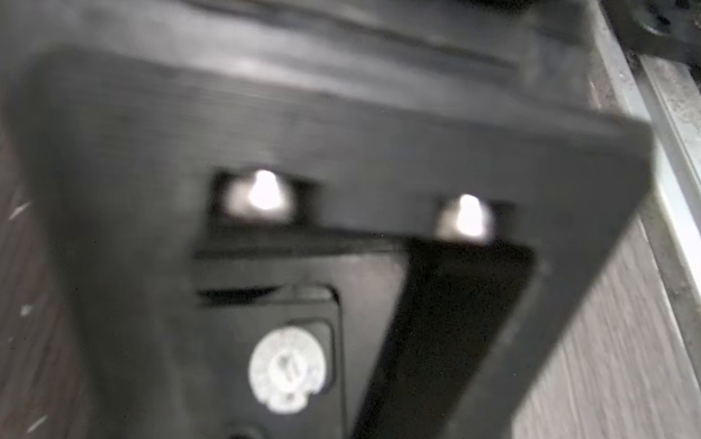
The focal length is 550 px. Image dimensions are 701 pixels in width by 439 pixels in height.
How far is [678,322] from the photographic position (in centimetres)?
16.5

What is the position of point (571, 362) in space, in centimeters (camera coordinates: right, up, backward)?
(5.5, -3.4, -14.6)

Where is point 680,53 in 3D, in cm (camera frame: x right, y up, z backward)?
(13.5, 6.4, -24.1)

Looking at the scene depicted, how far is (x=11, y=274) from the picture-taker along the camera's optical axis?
113 millimetres

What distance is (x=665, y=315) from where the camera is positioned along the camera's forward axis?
165 millimetres

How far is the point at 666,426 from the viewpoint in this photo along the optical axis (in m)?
0.144

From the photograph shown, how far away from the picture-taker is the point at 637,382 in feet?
0.488

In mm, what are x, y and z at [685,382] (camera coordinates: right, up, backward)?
(87, -40, -153)

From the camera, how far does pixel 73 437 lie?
0.329 feet

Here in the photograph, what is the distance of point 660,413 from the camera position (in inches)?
5.74

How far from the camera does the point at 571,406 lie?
13.9 cm

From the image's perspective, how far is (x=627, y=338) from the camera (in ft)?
0.512
